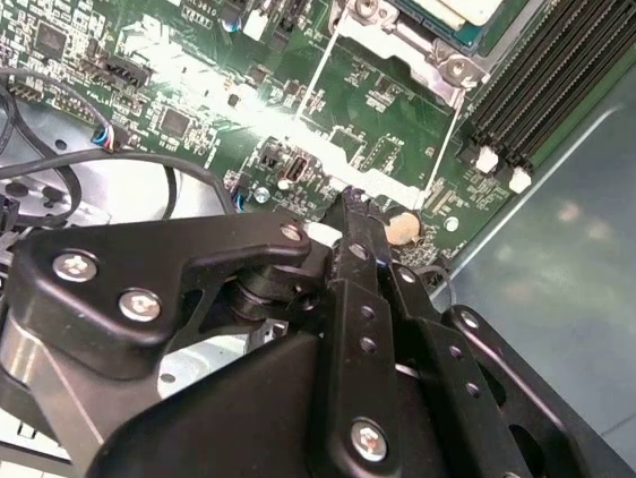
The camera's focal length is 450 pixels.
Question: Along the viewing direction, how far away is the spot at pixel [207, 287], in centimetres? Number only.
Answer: 9

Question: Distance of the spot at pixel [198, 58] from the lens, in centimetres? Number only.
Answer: 19

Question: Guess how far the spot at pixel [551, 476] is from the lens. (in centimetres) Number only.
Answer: 9

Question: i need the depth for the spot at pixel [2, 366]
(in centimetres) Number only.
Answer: 7

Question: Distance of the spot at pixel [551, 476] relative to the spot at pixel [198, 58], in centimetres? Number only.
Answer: 19

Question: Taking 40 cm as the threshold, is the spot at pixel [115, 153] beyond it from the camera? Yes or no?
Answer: No

